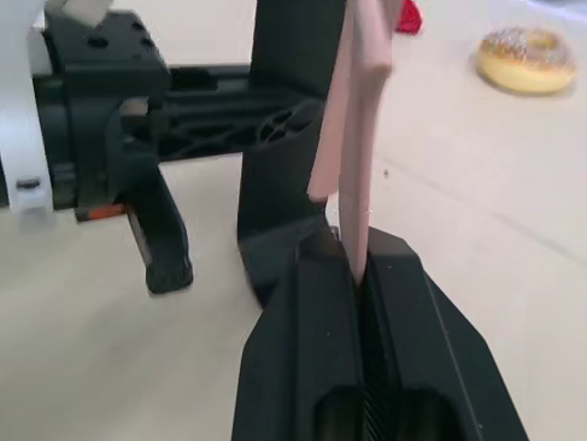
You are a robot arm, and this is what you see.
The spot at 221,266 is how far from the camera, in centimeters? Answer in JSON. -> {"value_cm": 23.2}
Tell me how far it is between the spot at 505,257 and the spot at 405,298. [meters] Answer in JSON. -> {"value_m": 0.217}
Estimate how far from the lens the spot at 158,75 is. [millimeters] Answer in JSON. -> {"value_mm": 128}
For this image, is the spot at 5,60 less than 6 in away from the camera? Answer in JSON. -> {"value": true}
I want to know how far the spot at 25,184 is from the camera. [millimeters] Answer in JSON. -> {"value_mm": 118}
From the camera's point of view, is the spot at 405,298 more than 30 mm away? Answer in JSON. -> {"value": true}
